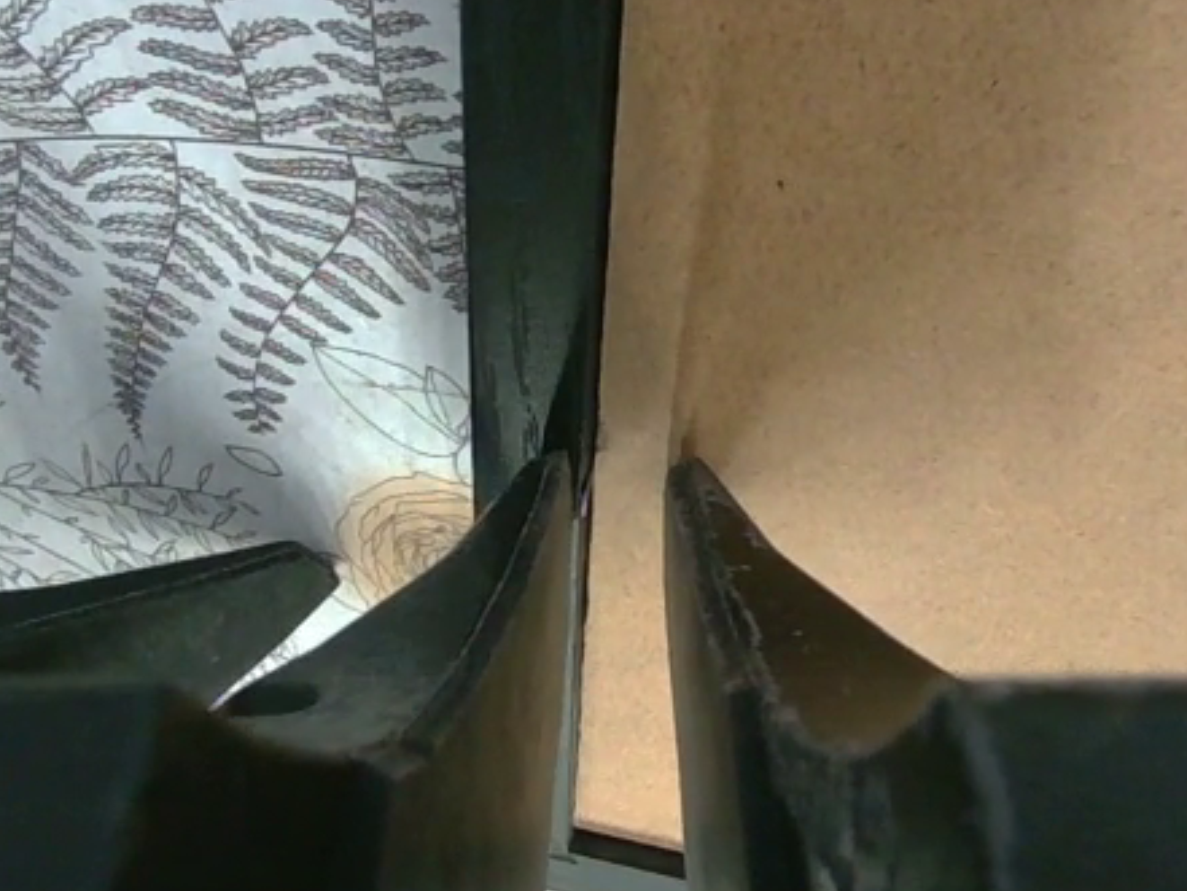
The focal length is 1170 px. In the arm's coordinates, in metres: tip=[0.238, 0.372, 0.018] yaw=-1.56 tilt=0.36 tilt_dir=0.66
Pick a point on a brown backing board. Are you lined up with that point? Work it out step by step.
Brown backing board: pixel (1177, 308)
Spot straight below the gripper: (623, 464)
Offset right in the picture ≈ 0.060 m
Offset up in the picture ≈ 0.032 m
Picture right, in the arm's axes = (cos(yaw), sin(yaw)) = (cos(-1.56), sin(-1.56)) = (0.011, -1.000)
Picture up, in the arm's axes = (-sin(yaw), cos(yaw)) = (1.000, 0.011)
Move = offset right × picture right + offset up × picture up = 0.060 × (0.011, -1.000) + 0.032 × (1.000, 0.011) = (0.033, -0.060) m
New position = tip + move = (0.238, 0.372) + (0.033, -0.060) = (0.271, 0.312) m
Length of the move = √(0.033² + (-0.060)²) = 0.068 m
Lined up (within 0.02 m)? 0.068 ≥ 0.02, so no
